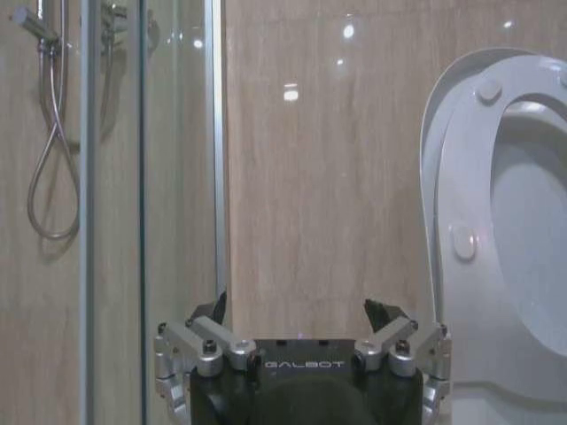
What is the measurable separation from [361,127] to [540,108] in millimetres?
391

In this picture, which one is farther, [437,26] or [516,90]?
[437,26]

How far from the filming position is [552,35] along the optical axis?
78.0 cm

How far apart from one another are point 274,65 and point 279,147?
18.8 cm

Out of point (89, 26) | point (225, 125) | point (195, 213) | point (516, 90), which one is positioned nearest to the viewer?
point (89, 26)

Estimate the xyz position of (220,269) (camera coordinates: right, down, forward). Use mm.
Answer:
(-171, 101, 753)

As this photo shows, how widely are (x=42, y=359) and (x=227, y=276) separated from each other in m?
0.520

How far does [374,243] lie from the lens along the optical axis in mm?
764

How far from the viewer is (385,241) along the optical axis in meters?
0.762

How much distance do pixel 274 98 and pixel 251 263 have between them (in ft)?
1.166

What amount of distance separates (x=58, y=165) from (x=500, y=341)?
1.067m

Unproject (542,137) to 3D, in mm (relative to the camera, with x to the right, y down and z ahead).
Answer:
(430, -101, 474)

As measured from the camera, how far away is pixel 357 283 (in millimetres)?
758

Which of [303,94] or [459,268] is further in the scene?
[303,94]

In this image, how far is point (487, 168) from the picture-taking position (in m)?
0.428

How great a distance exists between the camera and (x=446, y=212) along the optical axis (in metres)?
0.424

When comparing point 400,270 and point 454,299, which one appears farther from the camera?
point 400,270

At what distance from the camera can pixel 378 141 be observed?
0.784 meters

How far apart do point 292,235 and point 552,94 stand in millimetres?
550

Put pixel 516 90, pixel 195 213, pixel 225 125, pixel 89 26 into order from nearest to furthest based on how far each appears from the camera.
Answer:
pixel 89 26
pixel 516 90
pixel 195 213
pixel 225 125

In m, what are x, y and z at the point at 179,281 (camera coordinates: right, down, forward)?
(-0.205, 0.091, 0.555)

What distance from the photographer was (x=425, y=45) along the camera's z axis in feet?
2.629

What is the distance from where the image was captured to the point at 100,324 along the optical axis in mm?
384
